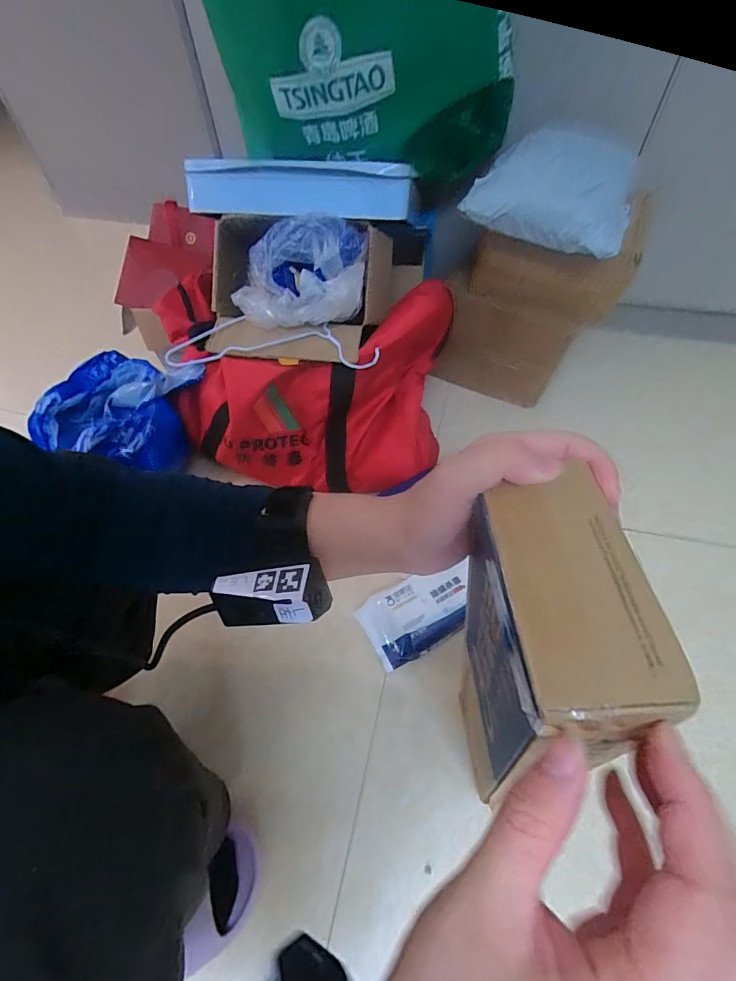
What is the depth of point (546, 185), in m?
0.511
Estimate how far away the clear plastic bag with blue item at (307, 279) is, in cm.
57.9
